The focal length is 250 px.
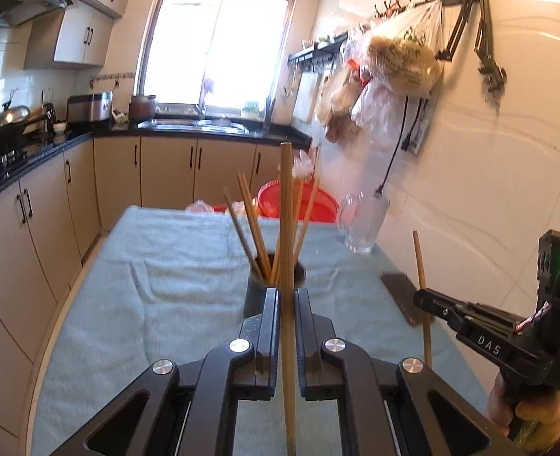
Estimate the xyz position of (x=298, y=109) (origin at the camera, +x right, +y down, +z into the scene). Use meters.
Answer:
(0.127, -0.861, 1.670)

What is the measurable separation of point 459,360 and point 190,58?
230.1 cm

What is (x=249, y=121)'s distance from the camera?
6.045 ft

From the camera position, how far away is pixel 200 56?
1586mm

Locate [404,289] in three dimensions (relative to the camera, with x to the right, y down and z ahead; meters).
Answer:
(0.282, 0.138, 0.504)

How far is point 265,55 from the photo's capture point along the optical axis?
66.03 inches

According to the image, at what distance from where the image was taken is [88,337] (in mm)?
251

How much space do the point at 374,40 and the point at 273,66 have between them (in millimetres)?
1460

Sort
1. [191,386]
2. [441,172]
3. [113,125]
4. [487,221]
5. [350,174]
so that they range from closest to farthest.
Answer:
[191,386]
[487,221]
[441,172]
[350,174]
[113,125]

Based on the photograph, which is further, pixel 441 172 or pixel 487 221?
pixel 441 172

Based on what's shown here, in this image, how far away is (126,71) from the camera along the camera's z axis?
4.574ft

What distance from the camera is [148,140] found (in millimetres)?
1284

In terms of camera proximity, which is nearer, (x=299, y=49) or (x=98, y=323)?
(x=98, y=323)

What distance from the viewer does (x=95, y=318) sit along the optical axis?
28.4 centimetres

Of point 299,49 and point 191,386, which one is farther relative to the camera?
point 299,49

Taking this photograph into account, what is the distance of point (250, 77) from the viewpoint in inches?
68.90

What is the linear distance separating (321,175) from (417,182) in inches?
28.10

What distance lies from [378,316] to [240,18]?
7.187 feet

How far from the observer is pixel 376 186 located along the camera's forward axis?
0.866m

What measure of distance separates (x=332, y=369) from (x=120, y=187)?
1.706m

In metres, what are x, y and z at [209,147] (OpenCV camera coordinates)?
(-0.423, -0.477, 1.400)

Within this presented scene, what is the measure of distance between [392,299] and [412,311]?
0.054 metres

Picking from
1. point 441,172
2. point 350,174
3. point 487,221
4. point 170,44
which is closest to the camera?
point 487,221
